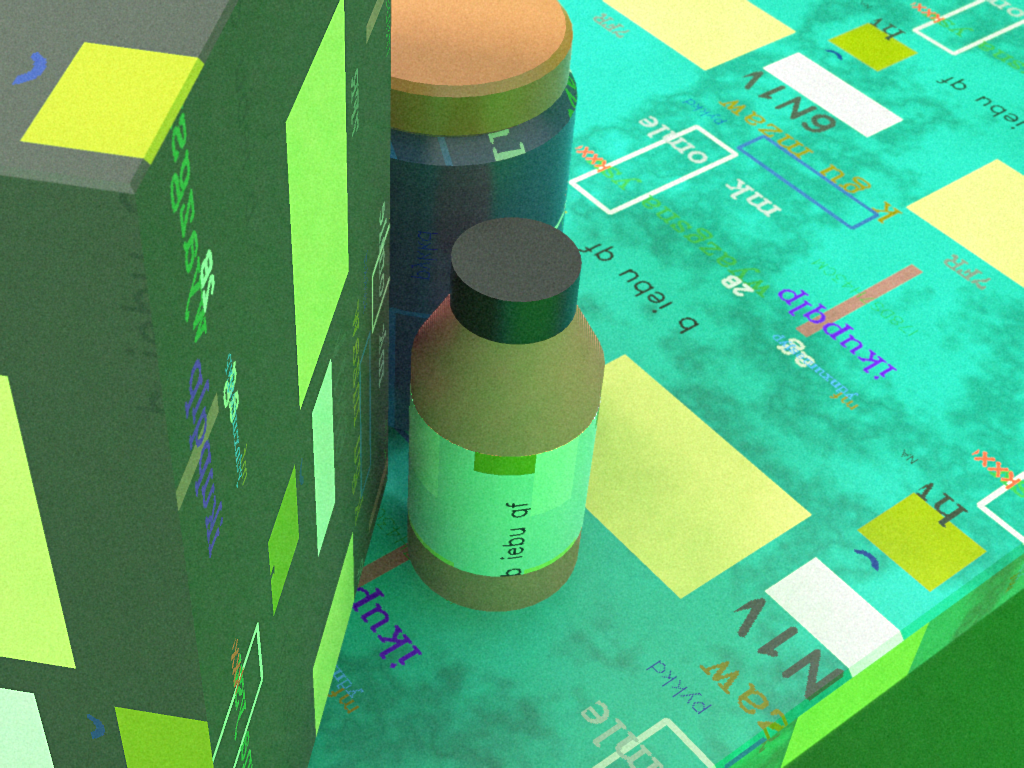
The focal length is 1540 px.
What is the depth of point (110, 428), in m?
0.207
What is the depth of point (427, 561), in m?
0.404
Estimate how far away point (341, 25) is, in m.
0.280
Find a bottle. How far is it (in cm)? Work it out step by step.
Location: (503, 420)
Edge pixels: (410, 411), (597, 417)
Apparent size = √((597 − 410)² + (417 − 411)²) = 187 px
Real size ≈ 4.5 cm
Distance = focal length × real size / apparent size = 1540 × 4.5 / 187 = 37.1 cm
